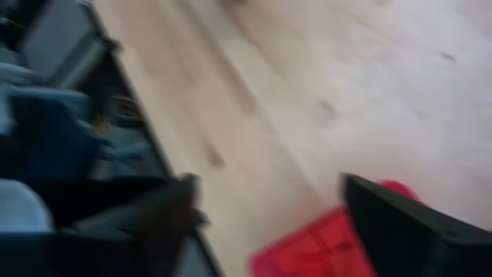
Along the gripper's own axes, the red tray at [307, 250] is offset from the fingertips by five centimetres right, fifteen centimetres down and eleven centimetres forward.
